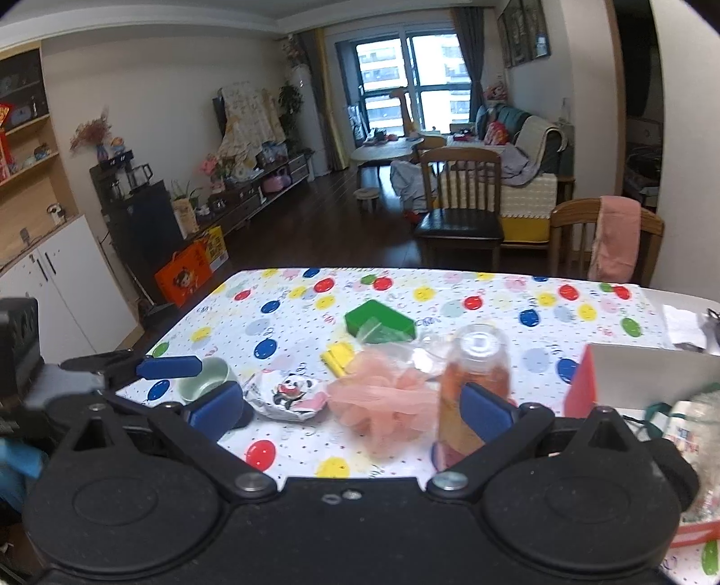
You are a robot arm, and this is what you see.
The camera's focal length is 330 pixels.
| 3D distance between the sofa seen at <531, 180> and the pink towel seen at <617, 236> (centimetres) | 92.1 |
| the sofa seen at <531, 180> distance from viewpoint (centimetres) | 157.4 |
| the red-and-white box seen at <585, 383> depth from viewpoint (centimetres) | 29.0 |
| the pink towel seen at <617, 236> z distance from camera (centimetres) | 80.1 |
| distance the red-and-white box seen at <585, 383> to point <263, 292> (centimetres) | 63.7 |
